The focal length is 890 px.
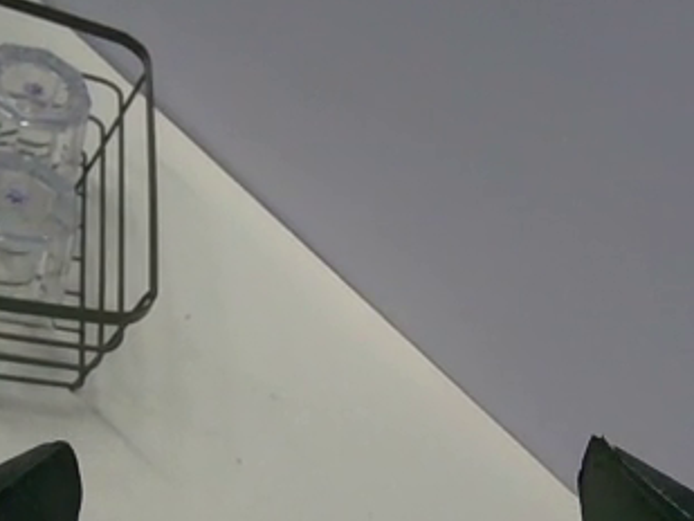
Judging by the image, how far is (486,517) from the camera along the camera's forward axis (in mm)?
624

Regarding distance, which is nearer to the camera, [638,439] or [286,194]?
[638,439]

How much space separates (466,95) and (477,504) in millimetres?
289

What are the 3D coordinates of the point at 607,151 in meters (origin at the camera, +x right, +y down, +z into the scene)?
(0.167, -0.069, 0.575)

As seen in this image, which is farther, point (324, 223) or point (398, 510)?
point (324, 223)

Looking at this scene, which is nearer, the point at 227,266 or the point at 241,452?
the point at 241,452

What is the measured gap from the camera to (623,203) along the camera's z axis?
581mm

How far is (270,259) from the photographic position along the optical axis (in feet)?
2.307

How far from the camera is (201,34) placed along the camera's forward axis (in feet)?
2.339

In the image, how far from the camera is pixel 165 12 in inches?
28.55

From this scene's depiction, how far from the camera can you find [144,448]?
534mm

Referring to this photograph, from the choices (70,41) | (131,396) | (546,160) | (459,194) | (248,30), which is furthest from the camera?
(70,41)

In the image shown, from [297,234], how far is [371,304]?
0.277 feet

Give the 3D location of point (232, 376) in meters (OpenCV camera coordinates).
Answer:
(-0.079, 0.080, 0.605)

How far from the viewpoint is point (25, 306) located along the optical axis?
17.11 inches

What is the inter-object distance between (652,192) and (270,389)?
0.937ft

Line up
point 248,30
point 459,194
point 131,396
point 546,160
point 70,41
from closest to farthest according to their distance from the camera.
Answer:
point 131,396, point 546,160, point 459,194, point 248,30, point 70,41

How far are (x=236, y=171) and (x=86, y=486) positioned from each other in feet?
1.069

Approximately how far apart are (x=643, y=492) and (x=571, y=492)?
1.983 feet

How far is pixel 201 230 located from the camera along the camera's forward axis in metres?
0.689

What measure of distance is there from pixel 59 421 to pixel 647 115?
1.322 feet

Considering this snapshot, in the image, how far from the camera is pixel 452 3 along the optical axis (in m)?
0.594

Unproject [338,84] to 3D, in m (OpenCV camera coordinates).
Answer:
(-0.007, -0.127, 0.663)
